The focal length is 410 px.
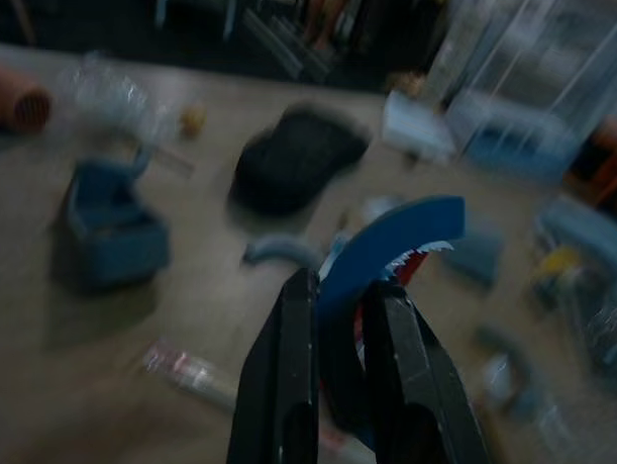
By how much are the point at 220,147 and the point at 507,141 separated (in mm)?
425

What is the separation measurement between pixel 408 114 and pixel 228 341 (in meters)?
0.482

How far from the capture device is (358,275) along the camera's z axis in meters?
0.091

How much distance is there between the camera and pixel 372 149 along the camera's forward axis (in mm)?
477

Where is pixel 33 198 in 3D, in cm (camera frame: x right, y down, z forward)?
(-16.1, -2.0, 24.1)

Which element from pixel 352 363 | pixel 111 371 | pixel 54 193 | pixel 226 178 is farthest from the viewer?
pixel 226 178

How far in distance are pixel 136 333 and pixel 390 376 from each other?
0.546ft

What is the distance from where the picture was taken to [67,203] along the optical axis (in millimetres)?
244

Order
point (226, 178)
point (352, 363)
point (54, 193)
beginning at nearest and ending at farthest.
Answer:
point (352, 363) < point (54, 193) < point (226, 178)

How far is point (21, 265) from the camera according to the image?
20.8cm

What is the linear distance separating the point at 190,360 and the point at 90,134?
0.654 ft

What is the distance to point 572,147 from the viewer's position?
598 millimetres

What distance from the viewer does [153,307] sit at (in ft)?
0.711

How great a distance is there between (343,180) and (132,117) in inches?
7.50

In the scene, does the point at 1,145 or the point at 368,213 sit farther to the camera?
the point at 368,213

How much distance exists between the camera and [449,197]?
0.093 metres

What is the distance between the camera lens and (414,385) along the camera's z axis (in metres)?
0.067

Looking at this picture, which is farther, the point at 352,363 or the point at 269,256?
the point at 269,256

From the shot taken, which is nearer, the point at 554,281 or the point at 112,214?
the point at 112,214

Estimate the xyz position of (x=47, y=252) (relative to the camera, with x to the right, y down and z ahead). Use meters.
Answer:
(-0.138, 0.011, 0.218)

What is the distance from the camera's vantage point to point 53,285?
20.6 centimetres

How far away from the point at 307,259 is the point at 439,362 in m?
0.208

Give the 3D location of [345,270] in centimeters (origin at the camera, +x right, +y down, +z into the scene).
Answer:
(0.8, 0.8, 9.0)
